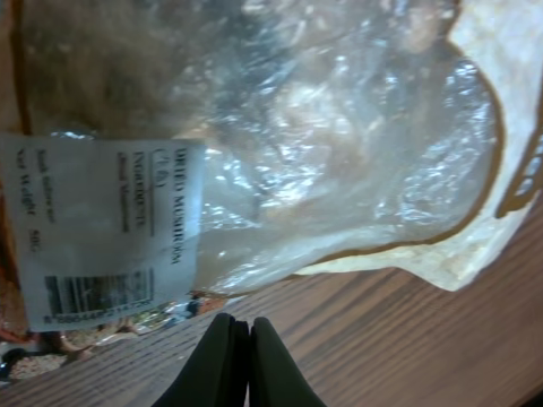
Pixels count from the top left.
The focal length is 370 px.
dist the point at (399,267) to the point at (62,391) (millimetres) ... 143
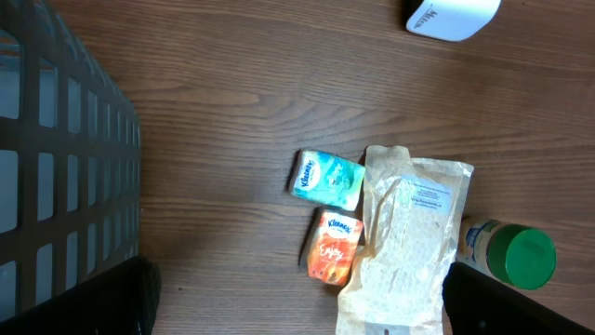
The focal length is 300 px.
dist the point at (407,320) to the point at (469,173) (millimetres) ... 196
